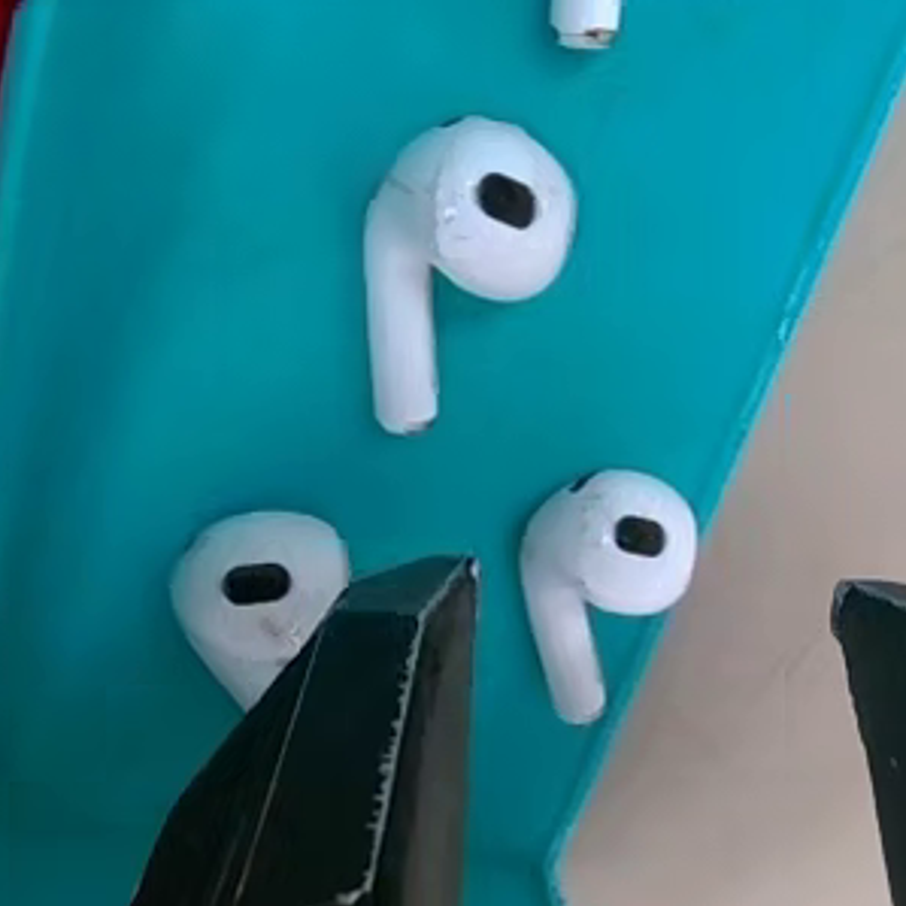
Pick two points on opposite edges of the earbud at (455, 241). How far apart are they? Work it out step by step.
Actual span ≈ 2.5 cm
Endpoints: (369, 342), (537, 147)
Span in the image = √((537 - 369)² + (342 - 147)²) = 257 px
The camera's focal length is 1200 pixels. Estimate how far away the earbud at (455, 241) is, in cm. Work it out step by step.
Distance = focal length × actual span / span in the image = 1200 × 2.5 / 257 = 11.7 cm
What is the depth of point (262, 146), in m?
0.11
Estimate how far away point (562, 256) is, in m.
0.12
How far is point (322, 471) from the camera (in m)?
0.12
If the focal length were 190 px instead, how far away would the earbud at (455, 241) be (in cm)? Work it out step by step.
Distance = focal length × actual span / span in the image = 190 × 2.5 / 257 = 1.8 cm
